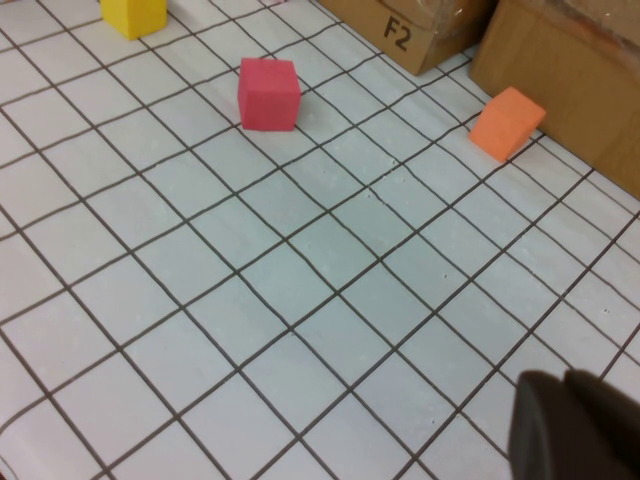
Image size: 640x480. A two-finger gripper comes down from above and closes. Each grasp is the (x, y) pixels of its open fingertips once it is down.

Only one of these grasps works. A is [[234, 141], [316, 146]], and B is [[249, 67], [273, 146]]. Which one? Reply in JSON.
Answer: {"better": "B", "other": "misses"}

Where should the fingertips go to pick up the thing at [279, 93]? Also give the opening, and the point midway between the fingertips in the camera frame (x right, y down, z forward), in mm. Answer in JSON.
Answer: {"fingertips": [[223, 104], [304, 106]], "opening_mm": 59, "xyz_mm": [-38, -105, 430]}

